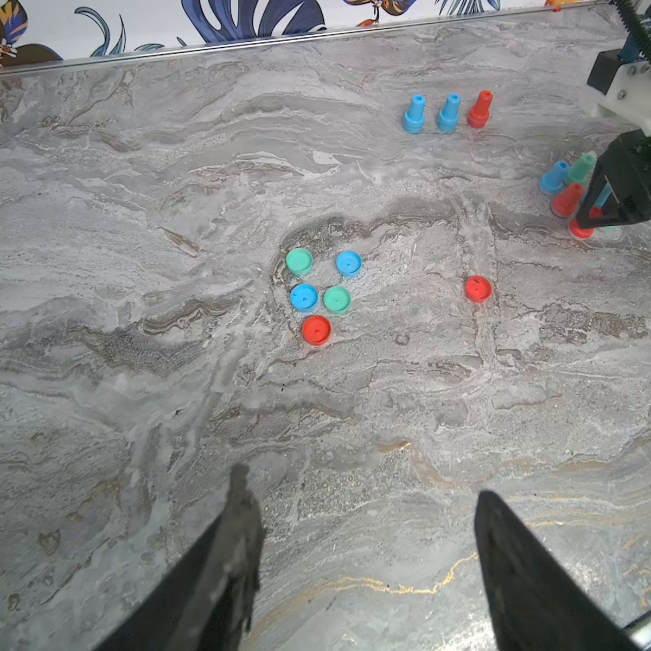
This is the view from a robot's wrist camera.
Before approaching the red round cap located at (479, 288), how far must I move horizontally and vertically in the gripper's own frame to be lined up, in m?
right 0.116 metres and down 0.067 metres
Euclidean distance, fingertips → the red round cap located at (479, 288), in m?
about 0.313 metres
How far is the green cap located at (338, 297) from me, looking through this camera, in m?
about 0.357 metres
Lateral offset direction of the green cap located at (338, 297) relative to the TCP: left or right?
left
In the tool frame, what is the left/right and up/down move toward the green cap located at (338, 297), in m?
left 0.029 metres and down 0.065 metres
